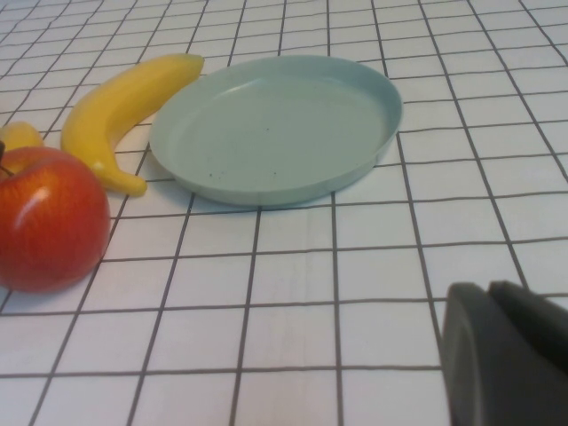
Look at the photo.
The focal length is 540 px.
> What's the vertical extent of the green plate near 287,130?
1.8 cm
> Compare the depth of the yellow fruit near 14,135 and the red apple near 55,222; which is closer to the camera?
The red apple
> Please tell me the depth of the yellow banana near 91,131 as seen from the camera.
38.5 cm
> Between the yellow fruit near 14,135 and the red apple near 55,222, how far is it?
14.7 cm
